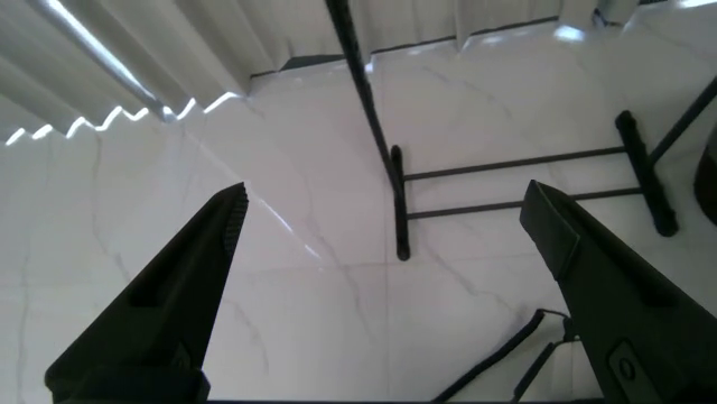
what depth is the point at column 307, row 125 at
Tell me briefly.
Answer: Estimated at 1.44 metres.
Is the point at column 419, row 225 at a shallower depth than the point at column 390, row 49?
Answer: Yes
Please report the distance between the lens and the point at column 478, row 213. Answer in a sentence.
Answer: I'd say 1.11 metres.
Which of these two is further from the camera: the point at column 646, row 111, the point at column 63, row 56? Answer in a sentence.
Answer: That would be the point at column 63, row 56.
Estimate the camera's range to the point at column 459, row 134. Answer in a sentence.
Answer: The point at column 459, row 134 sits about 1.26 metres away.
